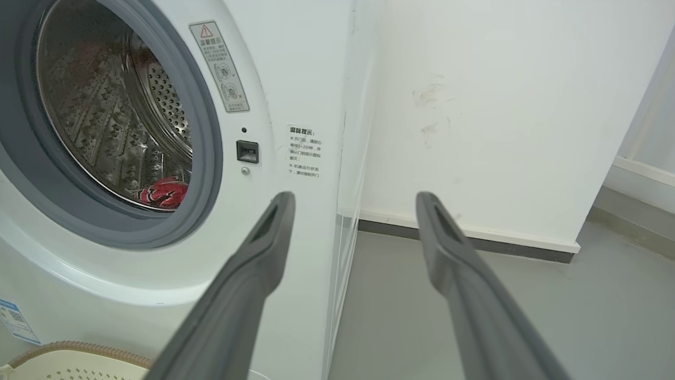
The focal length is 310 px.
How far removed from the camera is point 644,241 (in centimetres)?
106.1

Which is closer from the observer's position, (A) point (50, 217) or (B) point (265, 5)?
(B) point (265, 5)

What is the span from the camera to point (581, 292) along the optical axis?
32.72 inches

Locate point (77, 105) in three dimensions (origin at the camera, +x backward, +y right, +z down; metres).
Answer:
(-0.592, -0.497, -0.162)

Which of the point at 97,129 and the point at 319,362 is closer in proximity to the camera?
the point at 319,362

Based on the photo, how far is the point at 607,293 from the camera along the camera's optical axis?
83.2 cm

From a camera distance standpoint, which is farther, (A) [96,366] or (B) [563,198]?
(B) [563,198]

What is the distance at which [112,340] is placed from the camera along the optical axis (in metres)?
0.51

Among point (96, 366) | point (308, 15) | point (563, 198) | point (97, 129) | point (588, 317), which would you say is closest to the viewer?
point (308, 15)

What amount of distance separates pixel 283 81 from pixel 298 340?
0.33 metres

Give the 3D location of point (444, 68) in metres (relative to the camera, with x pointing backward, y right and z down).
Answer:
(-0.798, 0.284, -0.323)

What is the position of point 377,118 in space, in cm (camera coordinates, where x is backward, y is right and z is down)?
(-86.1, 11.3, -20.3)

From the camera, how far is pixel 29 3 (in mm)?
341

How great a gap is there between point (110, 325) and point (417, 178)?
2.593 ft

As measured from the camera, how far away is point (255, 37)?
0.832ft

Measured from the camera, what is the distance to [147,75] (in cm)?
70.2

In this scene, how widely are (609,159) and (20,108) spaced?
1.25 m

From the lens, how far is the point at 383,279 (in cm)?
85.5

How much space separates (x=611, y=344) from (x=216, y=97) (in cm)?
97.2

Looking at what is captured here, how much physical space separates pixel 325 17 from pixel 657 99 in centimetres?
156.4

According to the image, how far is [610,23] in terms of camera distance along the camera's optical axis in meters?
0.68

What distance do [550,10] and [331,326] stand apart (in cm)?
85.3

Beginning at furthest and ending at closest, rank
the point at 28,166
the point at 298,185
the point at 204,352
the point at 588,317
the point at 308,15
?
the point at 588,317
the point at 28,166
the point at 298,185
the point at 308,15
the point at 204,352
